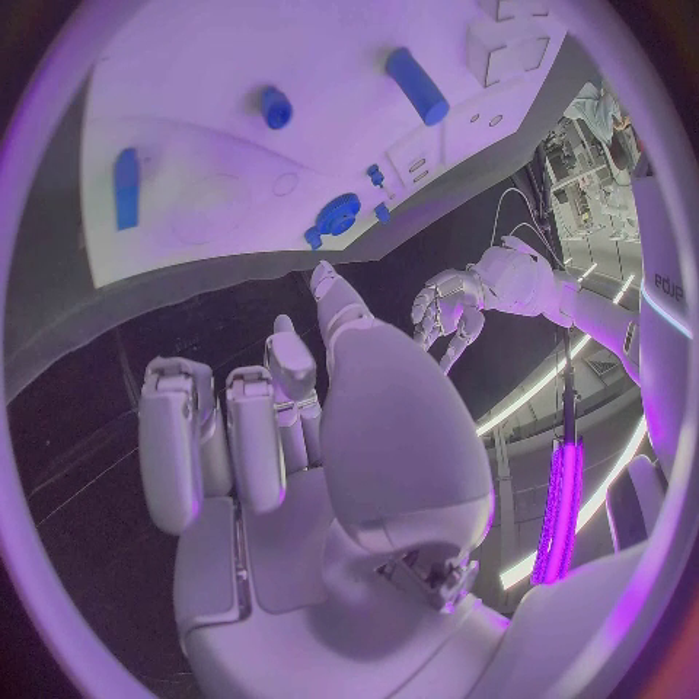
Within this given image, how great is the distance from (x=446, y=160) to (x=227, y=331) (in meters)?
0.718

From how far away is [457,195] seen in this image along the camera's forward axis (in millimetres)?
418

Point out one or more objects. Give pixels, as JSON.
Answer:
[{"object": "board", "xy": [220, 118]}]

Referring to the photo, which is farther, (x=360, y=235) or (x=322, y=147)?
(x=360, y=235)

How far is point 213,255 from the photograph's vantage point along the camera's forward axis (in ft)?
0.522

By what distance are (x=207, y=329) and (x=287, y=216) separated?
0.558m

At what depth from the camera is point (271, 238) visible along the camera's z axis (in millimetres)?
203

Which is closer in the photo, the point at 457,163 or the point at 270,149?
the point at 270,149

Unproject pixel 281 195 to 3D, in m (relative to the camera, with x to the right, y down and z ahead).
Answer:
(-0.054, -0.110, 0.150)

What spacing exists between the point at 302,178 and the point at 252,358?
64.8 centimetres

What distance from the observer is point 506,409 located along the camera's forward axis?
1774 millimetres

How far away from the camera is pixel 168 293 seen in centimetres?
14.7

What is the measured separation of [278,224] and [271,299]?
0.646 metres

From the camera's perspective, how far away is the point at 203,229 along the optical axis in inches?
4.77

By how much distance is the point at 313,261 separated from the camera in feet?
1.171

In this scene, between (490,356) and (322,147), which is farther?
(490,356)

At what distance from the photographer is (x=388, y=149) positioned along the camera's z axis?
0.156 metres

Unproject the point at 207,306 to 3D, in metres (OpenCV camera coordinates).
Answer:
(-0.463, -0.120, 0.574)
